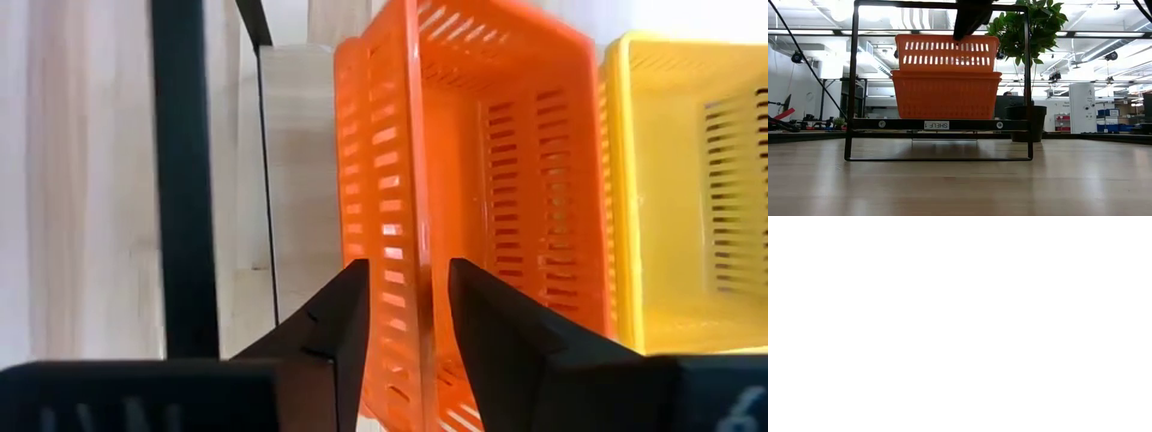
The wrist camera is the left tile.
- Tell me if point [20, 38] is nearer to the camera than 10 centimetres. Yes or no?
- No
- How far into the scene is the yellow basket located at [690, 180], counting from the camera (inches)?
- 9.9 inches
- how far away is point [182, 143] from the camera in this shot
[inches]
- 3.2 inches
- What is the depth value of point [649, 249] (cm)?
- 24.7 centimetres
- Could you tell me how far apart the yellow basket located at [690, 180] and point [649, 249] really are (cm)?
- 5.5 centimetres
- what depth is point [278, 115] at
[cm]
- 21.4 centimetres
